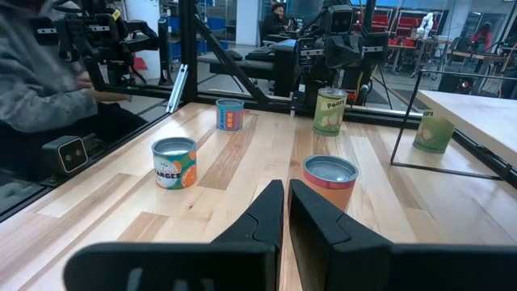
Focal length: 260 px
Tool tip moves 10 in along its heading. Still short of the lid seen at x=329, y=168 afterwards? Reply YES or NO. NO
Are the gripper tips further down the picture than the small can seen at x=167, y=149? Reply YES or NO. YES
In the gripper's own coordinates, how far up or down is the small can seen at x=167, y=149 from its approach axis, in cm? down: 8.8 cm
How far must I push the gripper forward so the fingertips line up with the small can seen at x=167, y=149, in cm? approximately 27.5 cm
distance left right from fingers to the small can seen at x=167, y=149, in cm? left: 15.5 cm
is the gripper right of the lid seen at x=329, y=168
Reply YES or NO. NO
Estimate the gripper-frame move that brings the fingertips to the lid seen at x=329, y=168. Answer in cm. right: 7.1 cm, down: 8.1 cm, forward: 19.3 cm
